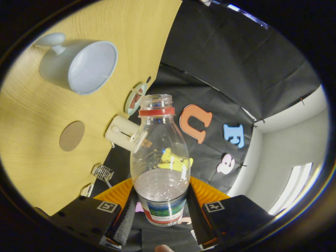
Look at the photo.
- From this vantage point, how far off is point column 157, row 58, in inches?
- about 23.5 inches
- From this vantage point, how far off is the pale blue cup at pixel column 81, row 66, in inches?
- about 3.4 inches
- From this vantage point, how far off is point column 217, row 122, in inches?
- about 42.1 inches
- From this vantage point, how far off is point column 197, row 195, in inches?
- about 3.5 inches
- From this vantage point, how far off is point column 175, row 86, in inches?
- about 37.2 inches
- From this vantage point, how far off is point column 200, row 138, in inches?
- about 37.9 inches
